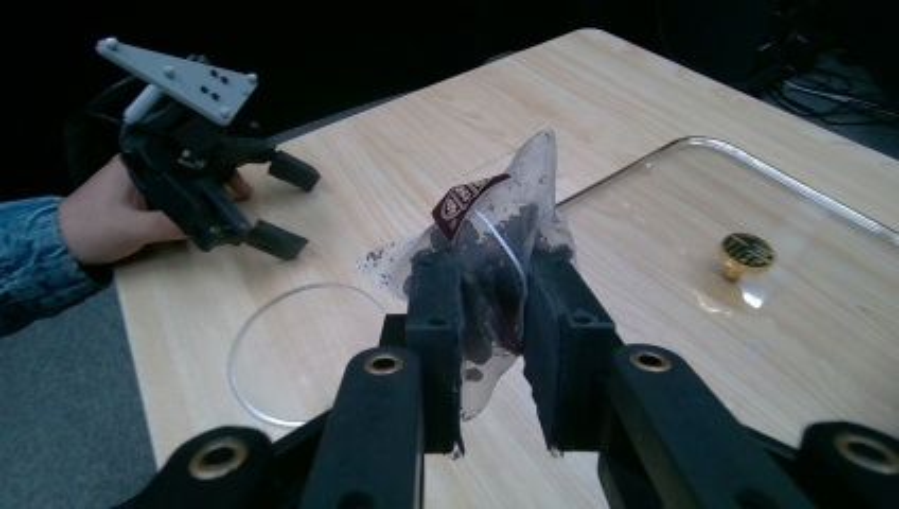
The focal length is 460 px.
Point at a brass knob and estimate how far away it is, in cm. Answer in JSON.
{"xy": [749, 253], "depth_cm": 30.3}
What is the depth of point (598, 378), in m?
0.076
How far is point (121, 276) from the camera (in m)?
0.357
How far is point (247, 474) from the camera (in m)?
0.053
